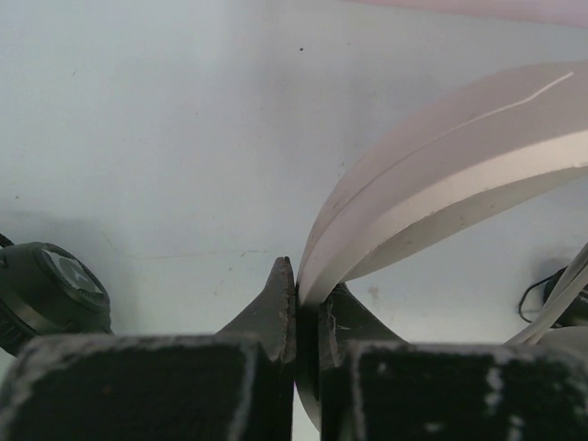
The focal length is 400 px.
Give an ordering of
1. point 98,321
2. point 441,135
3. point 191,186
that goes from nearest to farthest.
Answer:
1. point 441,135
2. point 98,321
3. point 191,186

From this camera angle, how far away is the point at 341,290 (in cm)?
10.7

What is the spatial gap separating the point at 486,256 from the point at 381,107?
224mm

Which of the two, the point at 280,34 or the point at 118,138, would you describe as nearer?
the point at 118,138

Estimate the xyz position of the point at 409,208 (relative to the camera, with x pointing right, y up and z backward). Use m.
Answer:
(0.024, 0.003, -0.081)

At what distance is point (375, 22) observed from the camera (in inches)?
22.21

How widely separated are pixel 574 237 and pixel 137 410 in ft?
1.787

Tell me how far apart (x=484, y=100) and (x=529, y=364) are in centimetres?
6.7

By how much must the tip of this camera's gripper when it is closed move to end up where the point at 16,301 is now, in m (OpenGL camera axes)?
(-0.193, -0.037, -0.125)

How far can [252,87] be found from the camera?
1.611ft

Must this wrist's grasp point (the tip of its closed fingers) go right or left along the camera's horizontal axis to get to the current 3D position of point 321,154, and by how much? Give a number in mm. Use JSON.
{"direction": "right", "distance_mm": 27}

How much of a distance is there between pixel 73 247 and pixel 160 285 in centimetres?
9.2

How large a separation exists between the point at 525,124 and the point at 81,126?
47.2 centimetres

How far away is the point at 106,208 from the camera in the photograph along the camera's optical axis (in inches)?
16.09

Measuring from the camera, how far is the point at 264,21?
0.541m

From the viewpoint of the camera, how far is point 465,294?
40.9 centimetres

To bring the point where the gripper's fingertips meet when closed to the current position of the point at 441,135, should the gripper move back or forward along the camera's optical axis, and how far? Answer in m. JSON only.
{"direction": "back", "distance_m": 0.065}

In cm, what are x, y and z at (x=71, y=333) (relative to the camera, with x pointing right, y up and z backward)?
(-16.0, -8.1, -29.1)

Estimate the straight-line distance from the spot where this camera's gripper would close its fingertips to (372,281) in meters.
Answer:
0.270

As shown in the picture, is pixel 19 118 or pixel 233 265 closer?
pixel 233 265

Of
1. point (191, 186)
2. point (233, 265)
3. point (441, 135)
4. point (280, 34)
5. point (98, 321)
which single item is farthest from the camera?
point (280, 34)

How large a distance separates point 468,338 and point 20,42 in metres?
0.607

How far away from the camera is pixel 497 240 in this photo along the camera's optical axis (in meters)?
0.439

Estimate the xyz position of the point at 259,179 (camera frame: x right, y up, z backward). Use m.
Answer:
(-0.037, 0.045, -0.439)

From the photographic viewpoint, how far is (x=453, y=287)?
41.1 cm

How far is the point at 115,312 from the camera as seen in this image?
368 mm

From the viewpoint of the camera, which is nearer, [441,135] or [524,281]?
[441,135]
